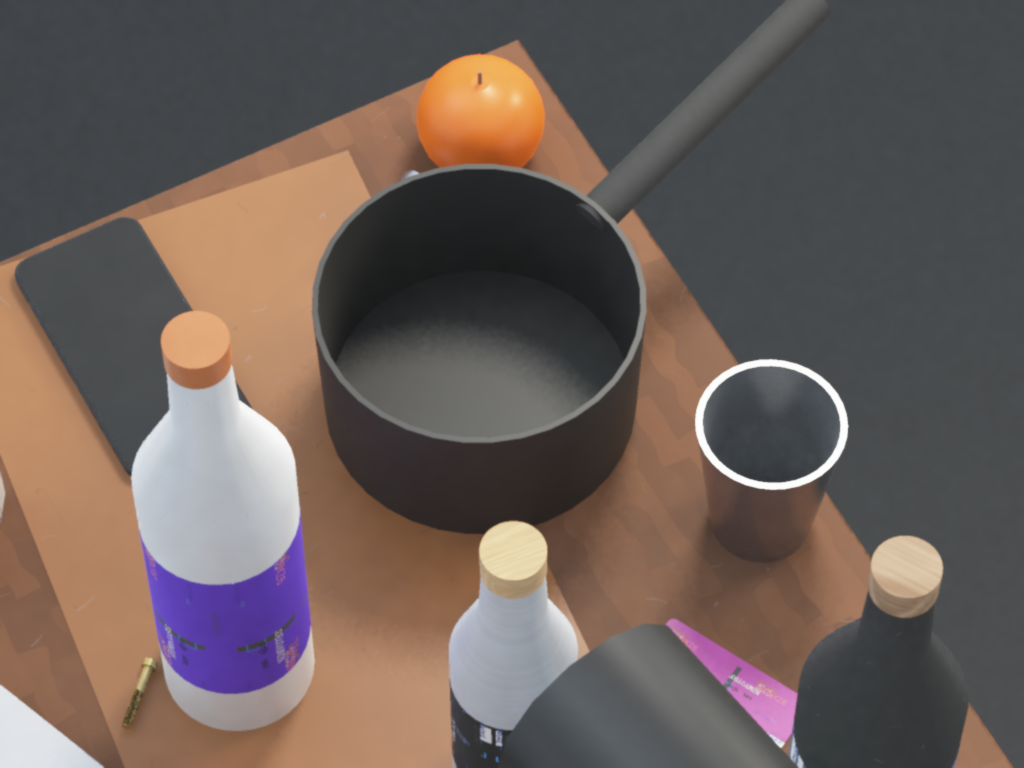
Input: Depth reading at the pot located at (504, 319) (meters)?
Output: Roughly 1.95 m.
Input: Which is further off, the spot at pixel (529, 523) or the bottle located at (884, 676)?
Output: The spot at pixel (529, 523).
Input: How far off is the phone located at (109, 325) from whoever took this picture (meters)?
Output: Roughly 1.95 m.
